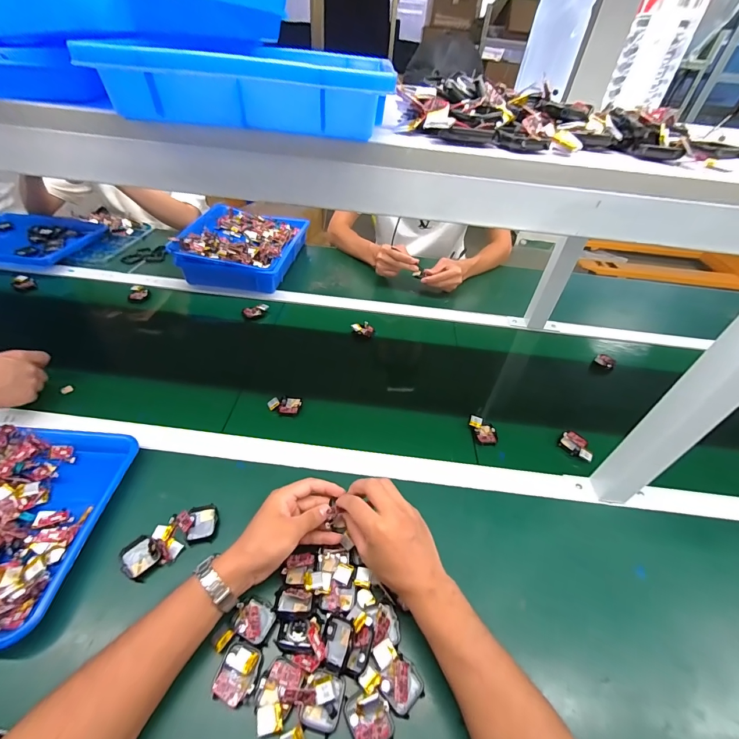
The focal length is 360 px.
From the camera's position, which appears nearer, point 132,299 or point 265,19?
point 265,19

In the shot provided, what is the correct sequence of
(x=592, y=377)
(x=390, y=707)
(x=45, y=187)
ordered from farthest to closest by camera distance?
(x=45, y=187) → (x=592, y=377) → (x=390, y=707)

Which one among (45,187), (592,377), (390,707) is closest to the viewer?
(390,707)

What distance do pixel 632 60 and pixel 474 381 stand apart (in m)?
0.826

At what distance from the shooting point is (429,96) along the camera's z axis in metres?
0.323

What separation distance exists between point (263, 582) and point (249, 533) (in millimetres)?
68

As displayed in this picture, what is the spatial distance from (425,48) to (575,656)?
1037 millimetres

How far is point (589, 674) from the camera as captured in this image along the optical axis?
14.71 inches

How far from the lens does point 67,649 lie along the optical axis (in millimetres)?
363

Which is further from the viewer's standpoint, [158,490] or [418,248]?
[418,248]

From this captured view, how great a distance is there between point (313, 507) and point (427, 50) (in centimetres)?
89.3

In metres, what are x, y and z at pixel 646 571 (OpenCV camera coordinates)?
(0.355, 0.259, 0.459)

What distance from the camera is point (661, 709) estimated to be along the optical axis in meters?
0.358

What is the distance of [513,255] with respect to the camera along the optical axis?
99.86 inches

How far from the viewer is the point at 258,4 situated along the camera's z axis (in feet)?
1.310

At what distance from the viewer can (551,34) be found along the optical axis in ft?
1.395

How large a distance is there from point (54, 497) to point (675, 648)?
30.09 inches

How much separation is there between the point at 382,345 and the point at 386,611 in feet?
2.794

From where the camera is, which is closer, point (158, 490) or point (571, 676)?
point (571, 676)

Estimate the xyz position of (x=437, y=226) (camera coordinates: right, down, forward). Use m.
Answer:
(0.206, -0.432, 1.078)

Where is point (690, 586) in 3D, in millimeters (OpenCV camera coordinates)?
(401, 271, 447)

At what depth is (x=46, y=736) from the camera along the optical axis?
270mm

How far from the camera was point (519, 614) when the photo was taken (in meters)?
0.415
